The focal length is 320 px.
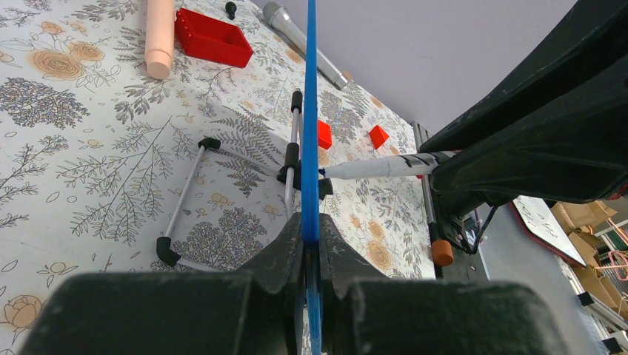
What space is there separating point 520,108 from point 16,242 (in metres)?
0.30

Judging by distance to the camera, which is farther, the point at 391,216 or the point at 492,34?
the point at 492,34

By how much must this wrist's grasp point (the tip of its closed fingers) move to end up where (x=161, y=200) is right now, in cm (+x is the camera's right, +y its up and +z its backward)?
(-13.6, 0.1, -13.5)

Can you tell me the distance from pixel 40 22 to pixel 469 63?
2.574 feet

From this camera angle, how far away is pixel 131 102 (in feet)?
1.09

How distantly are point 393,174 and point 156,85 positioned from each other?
33.4 centimetres

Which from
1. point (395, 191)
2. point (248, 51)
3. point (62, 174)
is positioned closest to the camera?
point (62, 174)

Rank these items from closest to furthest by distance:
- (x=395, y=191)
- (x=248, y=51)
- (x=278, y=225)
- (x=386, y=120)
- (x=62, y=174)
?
(x=62, y=174), (x=278, y=225), (x=248, y=51), (x=395, y=191), (x=386, y=120)

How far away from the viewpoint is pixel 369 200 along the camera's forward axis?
0.49 m

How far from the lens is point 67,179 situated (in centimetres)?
24.7

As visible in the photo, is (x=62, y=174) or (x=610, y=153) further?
(x=62, y=174)

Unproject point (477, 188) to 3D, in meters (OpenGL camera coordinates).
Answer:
(0.077, -0.004, -0.151)

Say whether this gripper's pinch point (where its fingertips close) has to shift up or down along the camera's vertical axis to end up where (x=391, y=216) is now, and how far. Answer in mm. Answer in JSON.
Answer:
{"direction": "down", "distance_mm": 36}

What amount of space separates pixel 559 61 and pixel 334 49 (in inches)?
27.38

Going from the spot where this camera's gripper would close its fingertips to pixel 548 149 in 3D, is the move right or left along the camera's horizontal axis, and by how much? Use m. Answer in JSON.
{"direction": "right", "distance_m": 0.102}

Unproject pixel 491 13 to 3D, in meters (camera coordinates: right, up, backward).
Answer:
(0.380, 0.362, -0.681)

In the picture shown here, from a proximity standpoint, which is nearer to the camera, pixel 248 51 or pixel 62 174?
pixel 62 174

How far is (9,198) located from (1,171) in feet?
0.08

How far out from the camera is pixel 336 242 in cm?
10.4

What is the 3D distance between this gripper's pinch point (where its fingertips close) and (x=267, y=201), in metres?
0.22

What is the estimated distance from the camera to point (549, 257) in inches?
32.21

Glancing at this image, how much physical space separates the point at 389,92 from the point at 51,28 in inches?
26.76

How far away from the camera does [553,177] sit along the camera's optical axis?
14.8 centimetres

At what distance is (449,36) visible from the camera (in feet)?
2.36

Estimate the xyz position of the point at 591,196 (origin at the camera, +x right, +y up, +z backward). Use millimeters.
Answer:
(129, -7, -147)

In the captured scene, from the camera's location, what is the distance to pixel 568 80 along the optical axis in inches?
5.36

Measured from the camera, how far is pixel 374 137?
62.6cm
